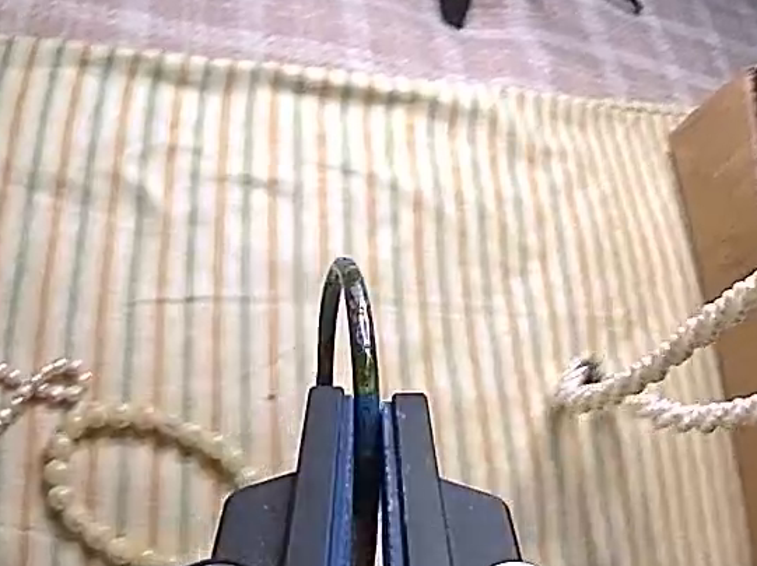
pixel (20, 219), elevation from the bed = 0.0cm
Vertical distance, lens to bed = 24.8cm
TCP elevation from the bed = 12.9cm
